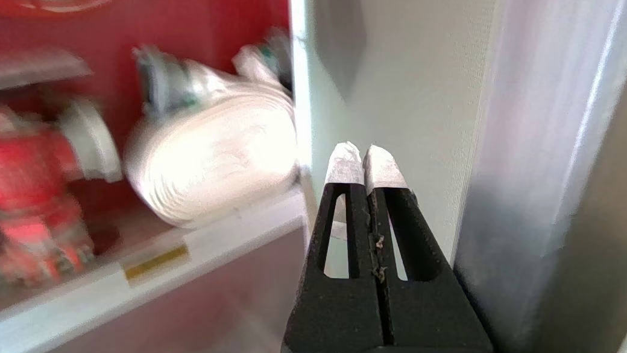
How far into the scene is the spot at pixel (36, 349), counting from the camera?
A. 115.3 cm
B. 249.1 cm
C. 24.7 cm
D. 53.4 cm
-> D.
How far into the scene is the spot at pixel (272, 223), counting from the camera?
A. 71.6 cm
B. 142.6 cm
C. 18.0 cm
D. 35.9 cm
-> A.
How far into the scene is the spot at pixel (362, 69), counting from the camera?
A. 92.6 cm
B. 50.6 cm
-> B.
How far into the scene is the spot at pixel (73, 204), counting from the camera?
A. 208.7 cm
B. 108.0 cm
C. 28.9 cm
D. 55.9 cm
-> D.
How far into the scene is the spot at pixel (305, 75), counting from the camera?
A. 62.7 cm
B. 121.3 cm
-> A.
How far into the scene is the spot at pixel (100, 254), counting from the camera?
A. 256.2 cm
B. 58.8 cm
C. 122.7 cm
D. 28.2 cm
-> B.
